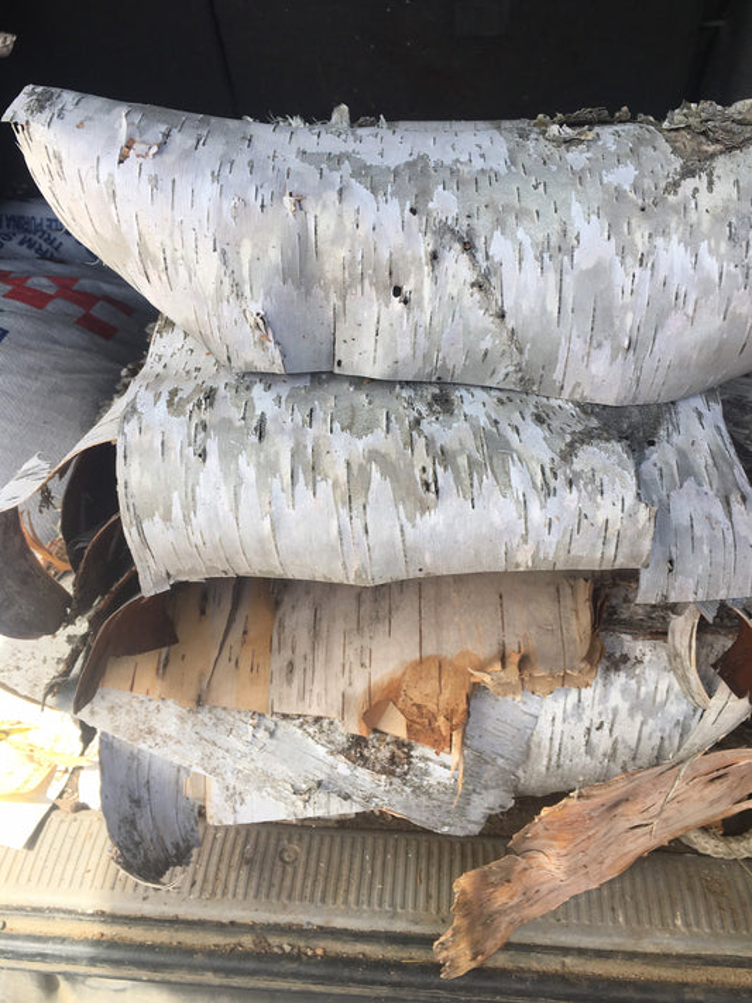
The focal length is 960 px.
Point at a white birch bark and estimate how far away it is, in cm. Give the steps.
Location: (421, 776)
Edges: (88, 720), (742, 720)
Span in the image = 742 - 88 = 654 px
Actual span ~ 50.2 cm
Depth = focal length * actual span / span in the image = 960 * 50.2 / 654 = 73.7 cm
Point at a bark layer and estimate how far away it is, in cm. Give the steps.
Location: (363, 476)
Edges: (117, 463), (651, 509)
Span in the image = sqrt((651 - 117)**2 + (509 - 463)**2) = 536 px
Actual span ~ 32.1 cm
Depth = focal length * actual span / span in the image = 960 * 32.1 / 536 = 57.5 cm
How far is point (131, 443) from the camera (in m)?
0.579
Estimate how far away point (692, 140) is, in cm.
58.8
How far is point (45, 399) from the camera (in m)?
0.816
